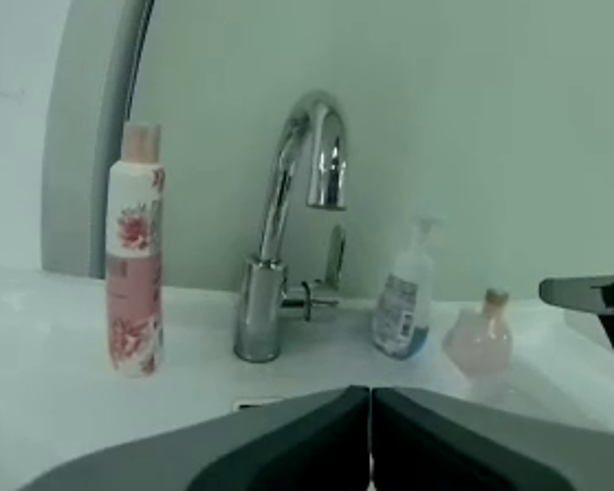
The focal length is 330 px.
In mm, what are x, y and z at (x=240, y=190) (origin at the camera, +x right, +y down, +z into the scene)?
(-102, -83, 507)

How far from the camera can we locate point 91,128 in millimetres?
416

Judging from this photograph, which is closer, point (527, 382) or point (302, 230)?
point (527, 382)

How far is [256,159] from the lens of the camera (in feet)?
1.63

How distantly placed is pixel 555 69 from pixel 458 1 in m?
0.27

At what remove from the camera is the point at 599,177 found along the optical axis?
0.60 m

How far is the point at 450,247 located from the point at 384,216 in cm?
15.0

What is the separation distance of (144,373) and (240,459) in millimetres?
266

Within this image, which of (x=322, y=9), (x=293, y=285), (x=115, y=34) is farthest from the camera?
(x=322, y=9)

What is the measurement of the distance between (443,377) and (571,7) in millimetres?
812

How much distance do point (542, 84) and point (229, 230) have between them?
66.2 cm

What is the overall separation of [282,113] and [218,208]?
6.81 inches

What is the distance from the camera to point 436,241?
0.57 m

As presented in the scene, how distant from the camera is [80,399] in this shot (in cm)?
26.0

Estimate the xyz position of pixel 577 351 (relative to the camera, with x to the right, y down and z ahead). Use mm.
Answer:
(422, 177, 410)

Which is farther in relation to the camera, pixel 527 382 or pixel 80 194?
pixel 80 194

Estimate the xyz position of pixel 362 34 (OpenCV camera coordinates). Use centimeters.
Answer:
(7.8, -33.8, 46.8)

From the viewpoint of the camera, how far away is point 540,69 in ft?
1.69

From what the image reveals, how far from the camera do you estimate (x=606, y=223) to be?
0.63 metres

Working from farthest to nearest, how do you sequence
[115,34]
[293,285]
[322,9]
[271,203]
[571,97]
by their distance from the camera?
[571,97] > [322,9] > [115,34] > [293,285] > [271,203]

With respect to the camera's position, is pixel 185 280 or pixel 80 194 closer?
pixel 80 194

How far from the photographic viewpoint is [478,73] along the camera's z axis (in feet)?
1.66

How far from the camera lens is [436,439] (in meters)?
0.07
